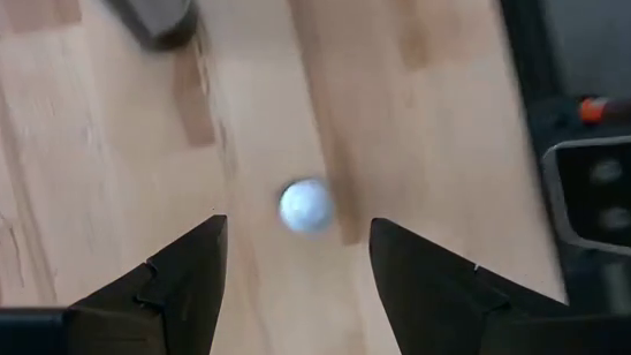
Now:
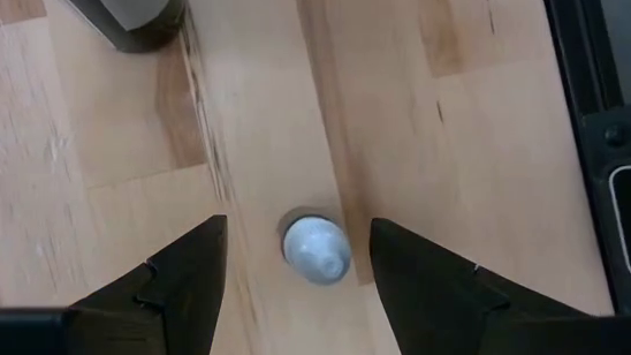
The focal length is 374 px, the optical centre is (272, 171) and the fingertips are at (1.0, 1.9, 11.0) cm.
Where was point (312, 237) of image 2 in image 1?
[303, 201]
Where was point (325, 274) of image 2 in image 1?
[314, 233]
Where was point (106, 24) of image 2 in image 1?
[138, 31]
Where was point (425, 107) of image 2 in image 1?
[398, 98]
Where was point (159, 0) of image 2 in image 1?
[180, 10]
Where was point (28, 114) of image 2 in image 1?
[67, 104]
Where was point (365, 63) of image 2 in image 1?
[348, 60]
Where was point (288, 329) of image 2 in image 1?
[283, 280]
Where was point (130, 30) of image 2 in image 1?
[156, 35]
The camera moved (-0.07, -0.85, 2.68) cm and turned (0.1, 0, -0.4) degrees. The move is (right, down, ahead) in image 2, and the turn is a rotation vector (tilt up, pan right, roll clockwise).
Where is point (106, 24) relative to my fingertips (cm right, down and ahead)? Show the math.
Match in image 1: (138, 31)
Lens distortion: small
Corrected for the turn = (138, 31) rotated by (-0.1, 0, 0.4) degrees = (139, 31)
Shift in x = 139 − 106 = 33 px
Pixels from centre = 139 − 272 = -133 px
Depth = (focal length × move right − pixels from centre × move ahead) / shift = (374 × (-0.07) − (-133) × 2.68) / 33 = (-26.18 − (-356.44)) / 33 = 330.26 / 33 = 10.0 cm
Right of the camera = (x − centre x) × depth / focal length = (106 − 272) × 10.0 / 374 = -4.4 cm
Down from the camera = (y − centre y) × depth / focal length = (24 − 171) × 10.0 / 374 = -3.9 cm
From the fingertips = (right, down, depth) − fingertips = (-4.4, -3.9, 10.0) − (1.0, 1.9, 11.0) = (-5.4, -5.8, -1.0) cm
Is that point where the fingertips would close? no
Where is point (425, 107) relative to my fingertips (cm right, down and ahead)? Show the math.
Match in image 1: (398, 98)
Lens distortion: small
Corrected for the turn = (398, 98) rotated by (-0.1, 0, 0.4) degrees = (398, 100)
Shift in x = 398 − 425 = -27 px
Pixels from centre = 398 − 272 = 126 px
Depth = (focal length × move right − pixels from centre × move ahead) / shift = (374 × (-0.07) − 126 × 2.68) / (-27) = (-26.18 − 337.68) / (-27) = -363.86 / (-27) = 13.5 cm
Right of the camera = (x − centre x) × depth / focal length = (425 − 272) × 13.5 / 374 = 5.5 cm
Down from the camera = (y − centre y) × depth / focal length = (107 − 171) × 13.5 / 374 = -2.3 cm
From the fingertips = (right, down, depth) − fingertips = (5.5, -2.3, 13.5) − (1.0, 1.9, 11.0) = (4.5, -4.2, 2.5) cm
Is that point where the fingertips would close? no
